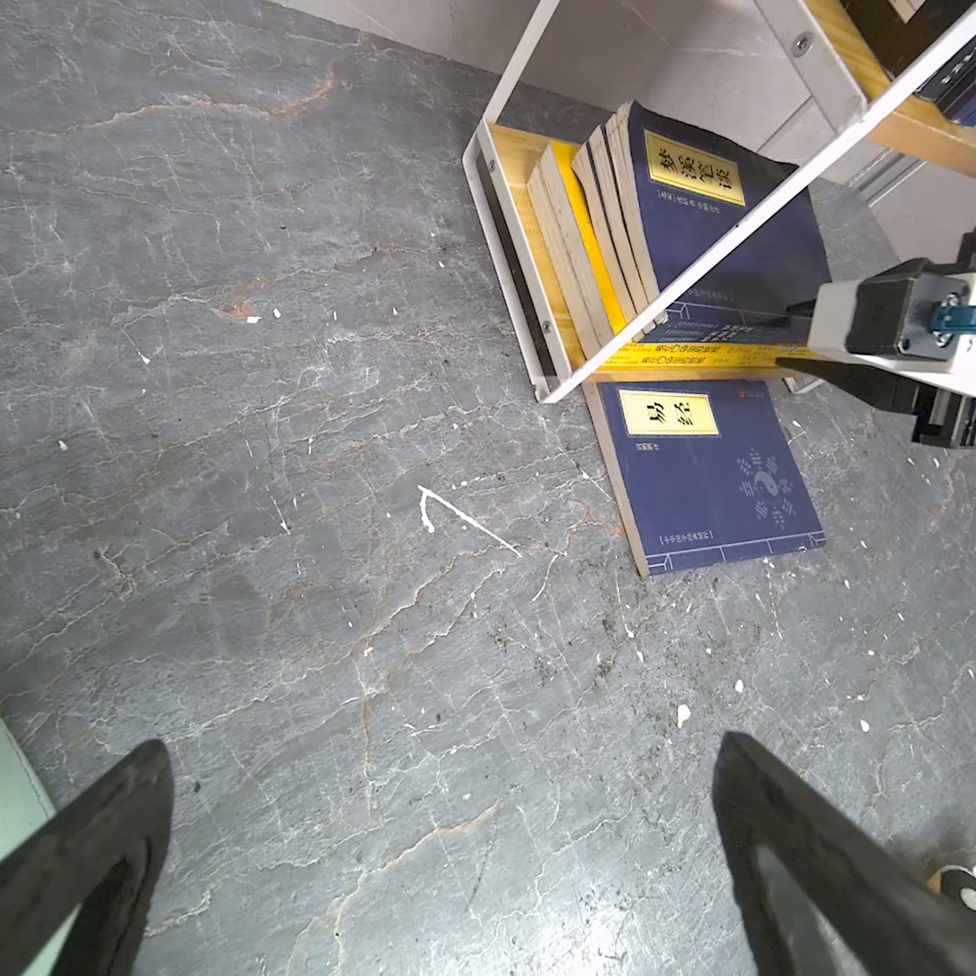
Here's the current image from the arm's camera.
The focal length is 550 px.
<question>If the photo were rotated a quarter turn counterclockwise, would the blue book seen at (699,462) end up nearer the top or bottom?</question>
<answer>top</answer>
<question>If you cut the photo in half but wanted to keep the blue book, which half would you keep, right or left?</question>
<answer>right</answer>
